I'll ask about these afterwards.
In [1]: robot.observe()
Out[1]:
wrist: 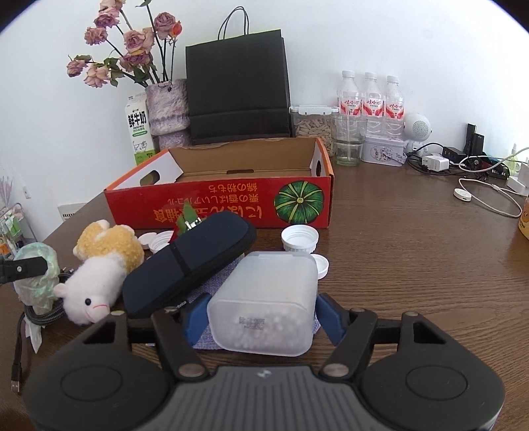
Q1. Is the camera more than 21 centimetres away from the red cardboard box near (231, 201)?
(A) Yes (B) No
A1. A

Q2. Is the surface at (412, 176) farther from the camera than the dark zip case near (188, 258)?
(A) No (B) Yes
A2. B

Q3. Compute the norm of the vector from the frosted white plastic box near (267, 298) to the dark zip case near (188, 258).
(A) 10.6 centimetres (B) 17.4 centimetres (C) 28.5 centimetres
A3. A

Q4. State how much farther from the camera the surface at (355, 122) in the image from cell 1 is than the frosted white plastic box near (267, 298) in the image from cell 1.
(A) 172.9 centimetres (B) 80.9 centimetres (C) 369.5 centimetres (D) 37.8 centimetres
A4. D

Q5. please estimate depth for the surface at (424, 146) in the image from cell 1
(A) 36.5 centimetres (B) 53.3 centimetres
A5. B

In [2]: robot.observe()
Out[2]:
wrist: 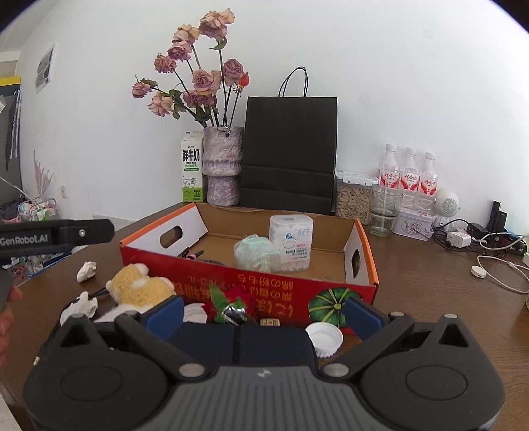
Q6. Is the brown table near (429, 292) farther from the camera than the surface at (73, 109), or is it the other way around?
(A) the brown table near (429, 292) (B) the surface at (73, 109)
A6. B

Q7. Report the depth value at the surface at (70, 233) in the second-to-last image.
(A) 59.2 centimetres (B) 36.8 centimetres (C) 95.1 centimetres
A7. B

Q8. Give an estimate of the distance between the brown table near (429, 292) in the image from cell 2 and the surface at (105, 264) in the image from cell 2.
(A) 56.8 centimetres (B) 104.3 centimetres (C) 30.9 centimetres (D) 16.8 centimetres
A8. A

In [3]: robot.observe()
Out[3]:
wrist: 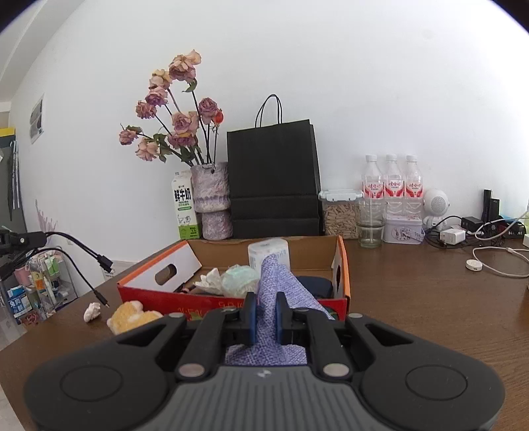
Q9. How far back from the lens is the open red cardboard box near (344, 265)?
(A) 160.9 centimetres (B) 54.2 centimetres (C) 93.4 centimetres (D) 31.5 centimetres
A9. D

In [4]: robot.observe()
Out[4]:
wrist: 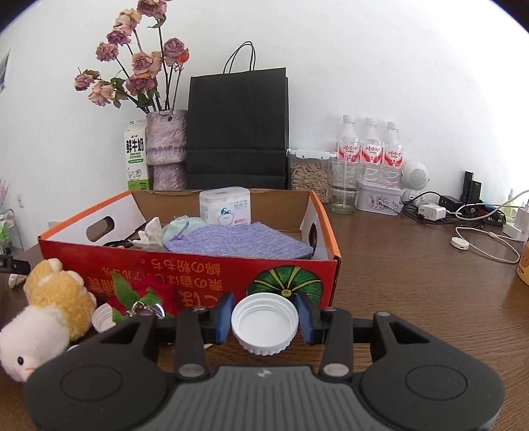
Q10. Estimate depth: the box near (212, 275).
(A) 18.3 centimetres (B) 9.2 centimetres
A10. A

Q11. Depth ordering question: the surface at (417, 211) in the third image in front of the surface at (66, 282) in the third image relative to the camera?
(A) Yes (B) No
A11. A

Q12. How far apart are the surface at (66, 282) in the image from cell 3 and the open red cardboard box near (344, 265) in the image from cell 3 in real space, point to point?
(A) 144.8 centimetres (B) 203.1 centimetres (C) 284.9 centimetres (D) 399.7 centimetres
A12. B

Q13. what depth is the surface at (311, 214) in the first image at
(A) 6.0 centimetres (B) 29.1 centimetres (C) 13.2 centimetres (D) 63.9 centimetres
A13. B

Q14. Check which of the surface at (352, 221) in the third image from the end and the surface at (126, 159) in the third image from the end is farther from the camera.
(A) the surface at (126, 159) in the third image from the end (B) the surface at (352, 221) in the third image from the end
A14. A

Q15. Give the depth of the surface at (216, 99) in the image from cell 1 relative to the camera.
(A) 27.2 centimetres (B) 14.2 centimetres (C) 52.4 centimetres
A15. C

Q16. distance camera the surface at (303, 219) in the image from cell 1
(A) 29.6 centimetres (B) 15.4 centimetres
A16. A

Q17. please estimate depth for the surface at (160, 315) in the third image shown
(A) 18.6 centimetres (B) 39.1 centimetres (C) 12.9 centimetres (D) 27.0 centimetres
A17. D

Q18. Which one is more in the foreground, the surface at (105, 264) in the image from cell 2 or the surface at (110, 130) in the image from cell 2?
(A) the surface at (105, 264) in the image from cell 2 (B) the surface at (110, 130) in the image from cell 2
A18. A

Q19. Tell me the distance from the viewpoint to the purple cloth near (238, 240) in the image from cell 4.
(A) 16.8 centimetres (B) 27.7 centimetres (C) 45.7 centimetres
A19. B

